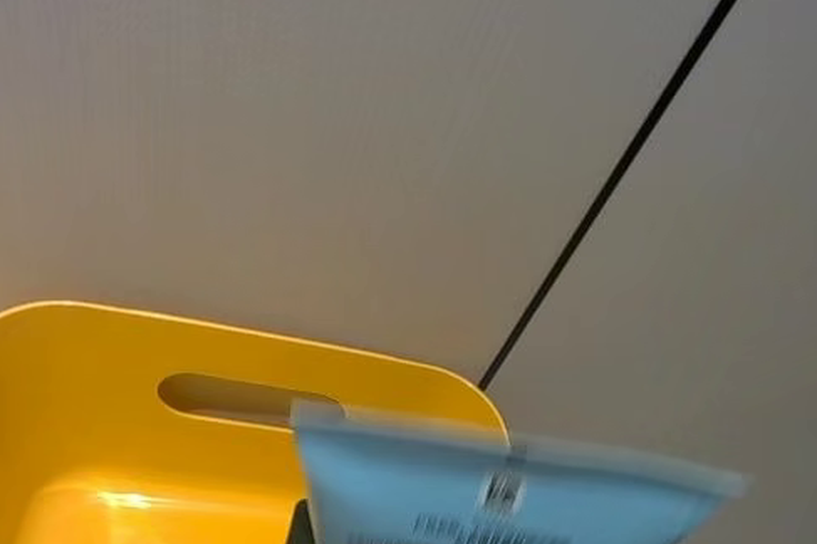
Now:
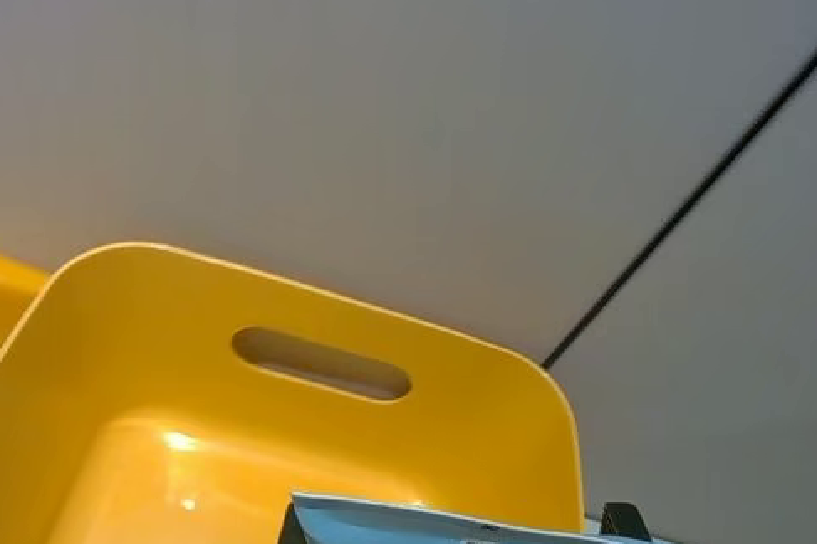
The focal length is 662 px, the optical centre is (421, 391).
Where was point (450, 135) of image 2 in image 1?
[349, 164]
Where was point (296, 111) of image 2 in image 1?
[195, 155]
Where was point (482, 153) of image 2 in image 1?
[382, 178]
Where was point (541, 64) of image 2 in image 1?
[424, 89]
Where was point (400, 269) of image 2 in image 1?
[319, 300]
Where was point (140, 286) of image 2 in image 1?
[57, 344]
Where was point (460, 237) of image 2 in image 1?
[373, 262]
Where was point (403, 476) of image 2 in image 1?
hidden
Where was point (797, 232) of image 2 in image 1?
[686, 224]
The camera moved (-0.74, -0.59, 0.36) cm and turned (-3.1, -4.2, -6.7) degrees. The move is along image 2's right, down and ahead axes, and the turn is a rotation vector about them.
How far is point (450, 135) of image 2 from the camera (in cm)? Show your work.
In image 1: (349, 164)
Lens distortion: small
Without the rotation = (349, 164) rotated by (3.1, 4.2, 6.7) degrees = (426, 120)
Parallax in x = 426 − 450 = -24 px
Pixels from centre = 426 − 421 = 5 px
Depth = (focal length × move right − pixels from centre × move ahead) ÷ parallax = (662 × (-0.74) − 5 × 0.36) ÷ (-24) = (-489.88 − 1.8) ÷ (-24) = -491.68 ÷ (-24) = 20.5 cm
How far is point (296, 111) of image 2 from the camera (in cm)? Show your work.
In image 1: (195, 155)
Lens distortion: small
Without the rotation = (195, 155) rotated by (3.1, 4.2, 6.7) degrees = (274, 97)
Parallax in x = 274 − 296 = -22 px
Pixels from centre = 274 − 421 = -147 px
Depth = (focal length × move right − pixels from centre × move ahead) ÷ parallax = (662 × (-0.74) − (-147) × 0.36) ÷ (-22) = (-489.88 − (-52.92)) ÷ (-22) = -436.96 ÷ (-22) = 19.9 cm
